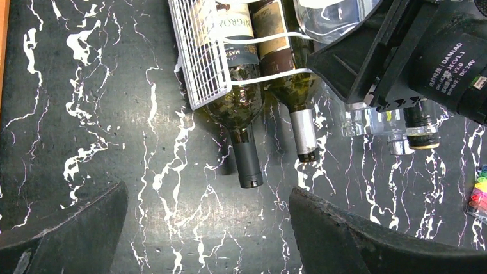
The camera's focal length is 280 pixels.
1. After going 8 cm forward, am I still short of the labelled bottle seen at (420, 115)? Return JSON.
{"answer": true}
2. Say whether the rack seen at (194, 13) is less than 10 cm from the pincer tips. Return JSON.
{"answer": false}
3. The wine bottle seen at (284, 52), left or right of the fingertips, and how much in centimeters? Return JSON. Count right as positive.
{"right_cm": 9.2}
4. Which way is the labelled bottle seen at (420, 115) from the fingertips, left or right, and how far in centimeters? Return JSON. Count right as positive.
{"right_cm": 23.4}
